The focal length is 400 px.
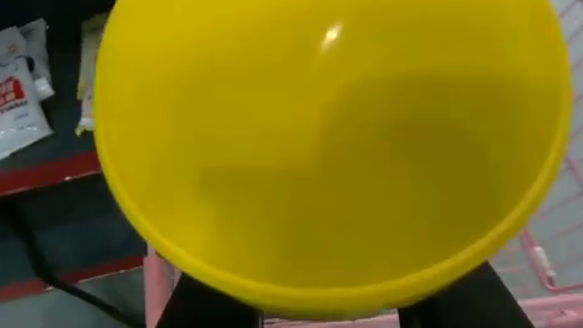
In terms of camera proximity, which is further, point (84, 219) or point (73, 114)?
point (84, 219)

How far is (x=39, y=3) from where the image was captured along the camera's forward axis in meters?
0.721

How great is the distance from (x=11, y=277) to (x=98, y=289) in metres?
0.205

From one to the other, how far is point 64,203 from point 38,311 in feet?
0.928

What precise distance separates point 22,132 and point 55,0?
0.842 feet

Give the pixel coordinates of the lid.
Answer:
(328, 117)

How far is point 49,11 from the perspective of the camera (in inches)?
29.03

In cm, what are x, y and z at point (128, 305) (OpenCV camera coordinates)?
(-42.5, 36.8, 103.6)

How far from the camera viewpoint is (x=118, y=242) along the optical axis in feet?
3.282

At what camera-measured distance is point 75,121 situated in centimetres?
66.7

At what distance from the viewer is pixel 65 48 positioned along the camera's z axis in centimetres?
73.7

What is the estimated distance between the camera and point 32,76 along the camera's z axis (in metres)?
0.672

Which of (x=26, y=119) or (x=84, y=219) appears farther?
(x=84, y=219)

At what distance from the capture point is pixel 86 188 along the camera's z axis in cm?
105.4

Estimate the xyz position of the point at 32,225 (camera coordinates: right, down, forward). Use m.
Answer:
(-0.672, 0.160, 1.033)

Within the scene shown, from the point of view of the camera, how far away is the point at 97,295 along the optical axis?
3.418 feet

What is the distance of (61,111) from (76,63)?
0.333ft
